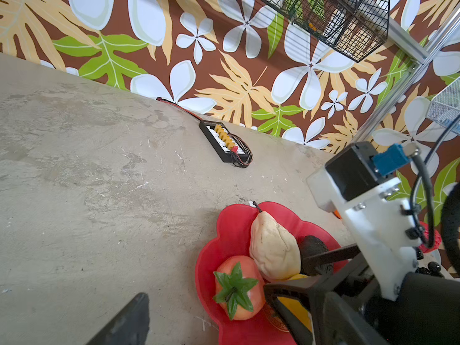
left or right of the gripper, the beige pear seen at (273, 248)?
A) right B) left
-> A
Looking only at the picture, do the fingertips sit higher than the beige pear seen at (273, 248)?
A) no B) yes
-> A
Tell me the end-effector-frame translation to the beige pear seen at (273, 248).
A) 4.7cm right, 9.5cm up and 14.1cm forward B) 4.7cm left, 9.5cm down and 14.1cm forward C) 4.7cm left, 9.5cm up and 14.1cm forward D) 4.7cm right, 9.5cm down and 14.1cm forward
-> D
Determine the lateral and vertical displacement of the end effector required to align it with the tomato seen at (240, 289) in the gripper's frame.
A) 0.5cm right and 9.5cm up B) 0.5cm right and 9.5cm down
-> B
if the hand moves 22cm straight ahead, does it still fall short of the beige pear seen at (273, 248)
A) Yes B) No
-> B
